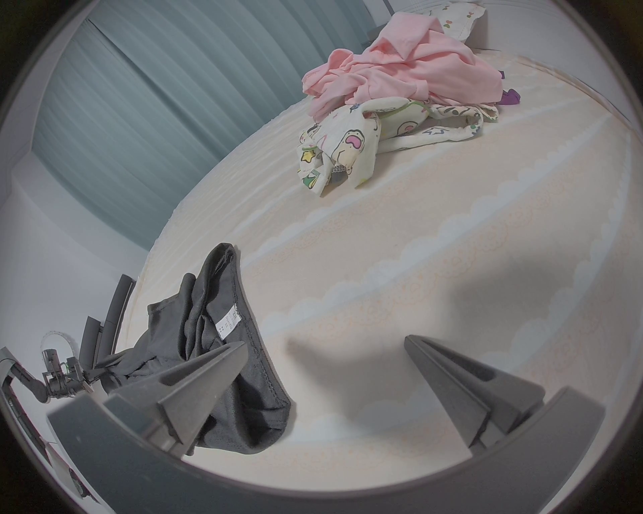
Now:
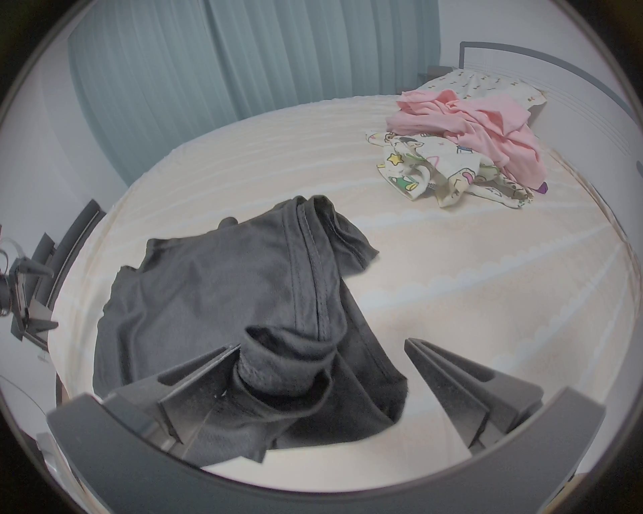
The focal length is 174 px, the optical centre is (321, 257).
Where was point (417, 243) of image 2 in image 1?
[316, 249]
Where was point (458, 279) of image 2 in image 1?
[361, 283]
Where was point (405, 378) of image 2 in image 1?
[285, 406]
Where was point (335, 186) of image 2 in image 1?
[261, 212]
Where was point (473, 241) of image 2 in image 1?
[394, 217]
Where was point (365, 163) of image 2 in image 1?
[290, 172]
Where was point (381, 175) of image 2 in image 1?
[300, 179]
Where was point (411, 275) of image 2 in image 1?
[303, 292]
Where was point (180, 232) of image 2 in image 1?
[174, 290]
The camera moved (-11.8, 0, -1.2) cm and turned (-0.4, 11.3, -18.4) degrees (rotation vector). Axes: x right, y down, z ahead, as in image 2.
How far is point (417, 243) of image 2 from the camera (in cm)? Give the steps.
Same point in image 1: (316, 249)
Lens distortion: too large to triangulate
Depth by eye ≈ 14.9 cm
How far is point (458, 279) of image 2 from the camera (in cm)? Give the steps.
Same point in image 1: (361, 283)
Lens distortion: too large to triangulate
Depth by eye ≈ 12.2 cm
